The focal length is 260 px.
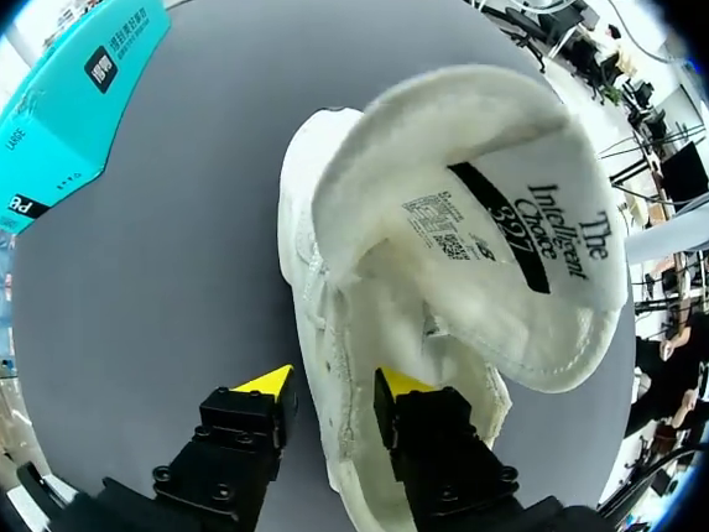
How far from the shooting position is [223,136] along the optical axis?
19.5 cm

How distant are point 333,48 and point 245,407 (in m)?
0.348

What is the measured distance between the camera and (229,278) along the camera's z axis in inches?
6.82

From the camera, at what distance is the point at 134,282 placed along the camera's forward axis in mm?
162

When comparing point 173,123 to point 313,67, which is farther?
point 313,67

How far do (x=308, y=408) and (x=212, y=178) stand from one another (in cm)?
19.6

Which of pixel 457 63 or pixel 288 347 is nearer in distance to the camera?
pixel 288 347

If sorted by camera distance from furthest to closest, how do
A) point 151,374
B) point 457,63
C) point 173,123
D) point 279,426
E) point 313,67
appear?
point 457,63 → point 313,67 → point 173,123 → point 151,374 → point 279,426

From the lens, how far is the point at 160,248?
17.1cm

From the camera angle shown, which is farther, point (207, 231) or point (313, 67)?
point (313, 67)

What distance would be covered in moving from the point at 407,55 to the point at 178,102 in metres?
0.279

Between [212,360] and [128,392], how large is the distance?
10.3 cm

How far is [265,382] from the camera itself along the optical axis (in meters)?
0.092

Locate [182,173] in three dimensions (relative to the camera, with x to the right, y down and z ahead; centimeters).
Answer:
(-15.1, -8.3, 18.5)

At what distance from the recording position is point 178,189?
0.596 feet

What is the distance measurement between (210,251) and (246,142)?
0.100 m

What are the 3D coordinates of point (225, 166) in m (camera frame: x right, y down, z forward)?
(-0.107, -0.085, 0.190)

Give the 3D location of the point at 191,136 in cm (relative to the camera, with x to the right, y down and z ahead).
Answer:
(-15.4, -12.6, 19.2)

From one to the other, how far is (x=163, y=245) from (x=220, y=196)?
64 millimetres

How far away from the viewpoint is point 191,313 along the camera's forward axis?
16.5 cm

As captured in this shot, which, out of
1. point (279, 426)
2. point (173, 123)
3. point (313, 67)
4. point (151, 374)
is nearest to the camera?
point (279, 426)

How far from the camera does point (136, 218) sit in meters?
0.172

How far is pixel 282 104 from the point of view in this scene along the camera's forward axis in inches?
8.18
